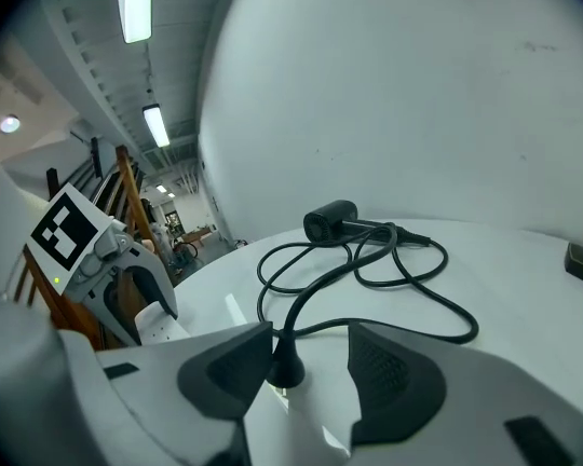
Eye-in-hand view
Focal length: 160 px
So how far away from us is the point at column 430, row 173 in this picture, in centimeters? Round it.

26 centimeters

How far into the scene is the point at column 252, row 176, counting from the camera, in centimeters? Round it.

110 centimeters

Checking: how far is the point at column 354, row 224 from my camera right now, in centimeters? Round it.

28 centimeters

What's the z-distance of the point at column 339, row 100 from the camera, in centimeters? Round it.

37 centimeters

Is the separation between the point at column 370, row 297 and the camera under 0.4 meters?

yep

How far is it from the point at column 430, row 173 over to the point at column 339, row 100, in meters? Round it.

0.30 meters

